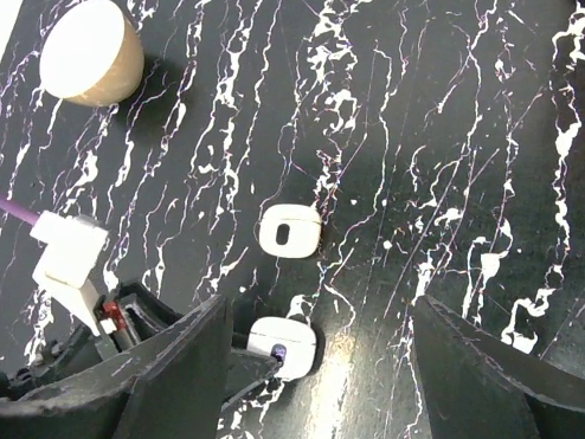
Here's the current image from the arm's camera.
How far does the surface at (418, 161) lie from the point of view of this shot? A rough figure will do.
38 cm
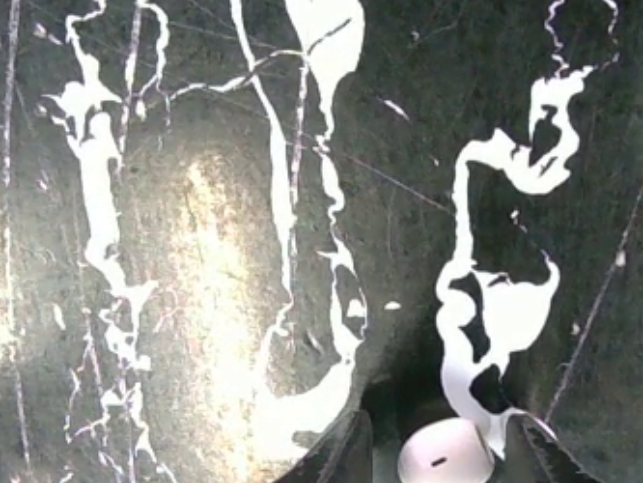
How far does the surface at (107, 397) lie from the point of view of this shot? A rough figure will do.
16 cm
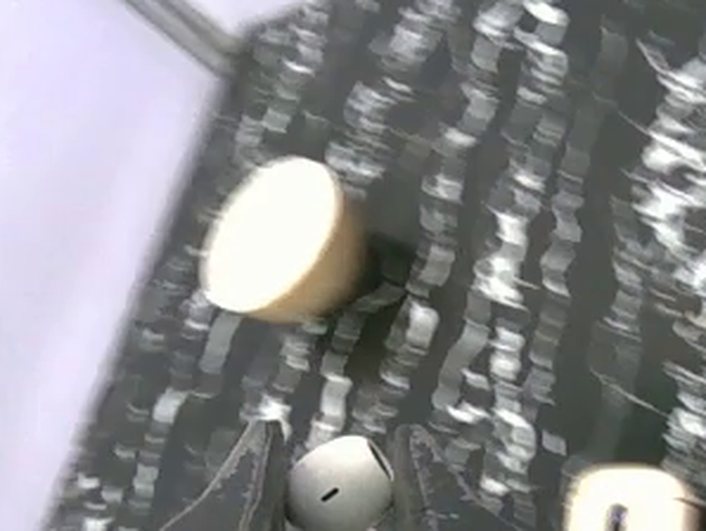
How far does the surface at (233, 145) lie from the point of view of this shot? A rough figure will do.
85 cm
